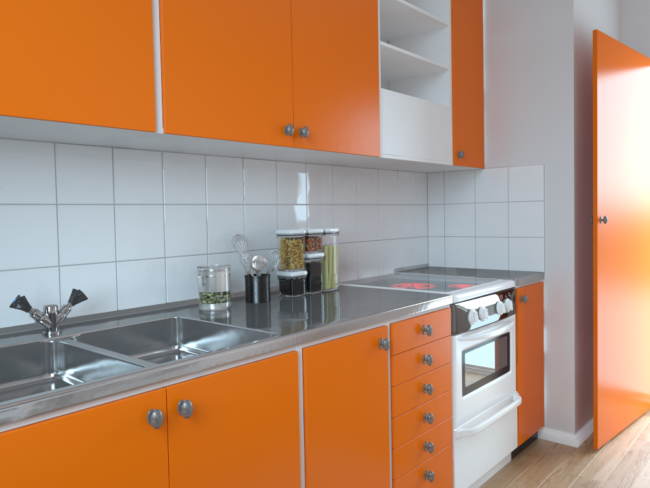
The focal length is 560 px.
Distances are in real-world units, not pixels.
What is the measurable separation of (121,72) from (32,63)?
0.74 ft

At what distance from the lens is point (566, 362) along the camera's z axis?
2.83 meters

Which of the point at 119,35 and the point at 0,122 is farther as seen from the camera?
the point at 119,35

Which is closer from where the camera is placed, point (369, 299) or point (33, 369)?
point (33, 369)

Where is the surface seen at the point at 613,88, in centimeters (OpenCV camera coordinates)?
(152, -74, 281)

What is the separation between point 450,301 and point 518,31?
5.31 feet

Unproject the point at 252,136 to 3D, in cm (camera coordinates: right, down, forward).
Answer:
(-18, -32, 179)

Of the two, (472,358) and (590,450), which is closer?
(472,358)

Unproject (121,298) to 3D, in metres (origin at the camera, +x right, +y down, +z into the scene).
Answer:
(-0.61, 0.20, 1.85)

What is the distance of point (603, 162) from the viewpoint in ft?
8.96

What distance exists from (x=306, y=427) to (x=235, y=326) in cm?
34

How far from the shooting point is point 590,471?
253 centimetres

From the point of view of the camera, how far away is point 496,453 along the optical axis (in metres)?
2.46

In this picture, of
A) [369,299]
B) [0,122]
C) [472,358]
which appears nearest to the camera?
[0,122]

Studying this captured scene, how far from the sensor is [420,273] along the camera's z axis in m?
2.95

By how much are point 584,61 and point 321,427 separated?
237cm

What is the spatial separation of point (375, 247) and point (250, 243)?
0.87 metres

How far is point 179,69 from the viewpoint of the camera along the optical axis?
5.20 feet

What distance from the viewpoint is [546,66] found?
111 inches

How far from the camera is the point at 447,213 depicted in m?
3.23

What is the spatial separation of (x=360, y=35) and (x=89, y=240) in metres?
1.28

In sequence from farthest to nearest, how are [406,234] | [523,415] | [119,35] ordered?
[406,234] → [523,415] → [119,35]

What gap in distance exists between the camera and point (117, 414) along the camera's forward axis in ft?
3.66
